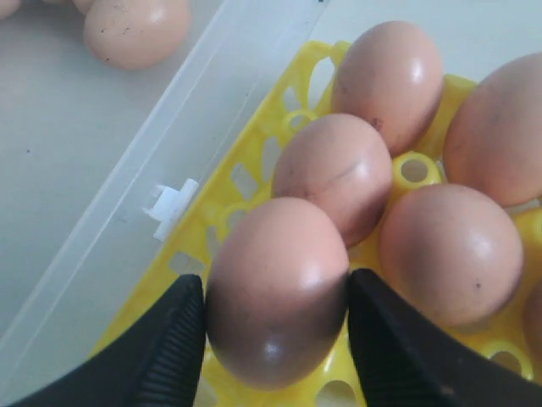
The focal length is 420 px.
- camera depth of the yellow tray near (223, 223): 6.3in
